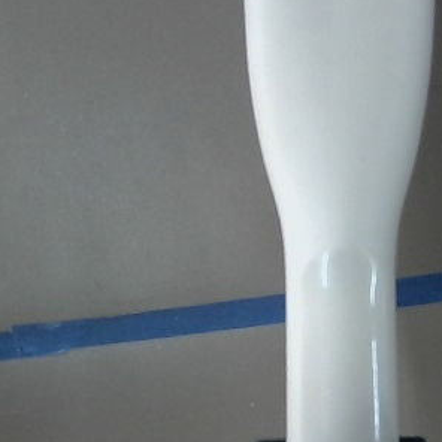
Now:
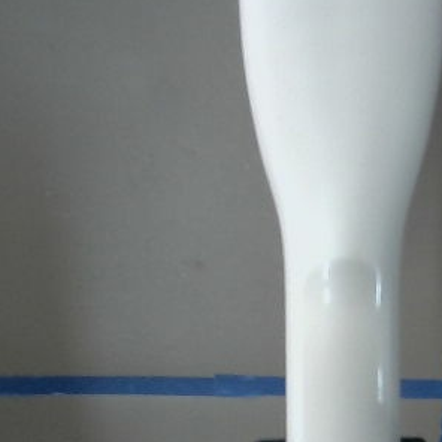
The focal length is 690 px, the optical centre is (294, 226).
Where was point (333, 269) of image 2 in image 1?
moved
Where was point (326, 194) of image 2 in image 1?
moved
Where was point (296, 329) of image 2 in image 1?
moved
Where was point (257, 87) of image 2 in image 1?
moved
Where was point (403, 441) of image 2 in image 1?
on the gripper
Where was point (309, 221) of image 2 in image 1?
moved
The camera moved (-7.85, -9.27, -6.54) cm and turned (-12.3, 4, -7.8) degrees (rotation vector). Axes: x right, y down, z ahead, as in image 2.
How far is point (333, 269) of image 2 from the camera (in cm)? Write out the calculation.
In image 1: it moved, so can't triangulate
Estimated depth ≈ 14.3 cm
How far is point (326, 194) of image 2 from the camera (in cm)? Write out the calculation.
In image 1: it moved, so can't triangulate
Estimated depth ≈ 14.2 cm
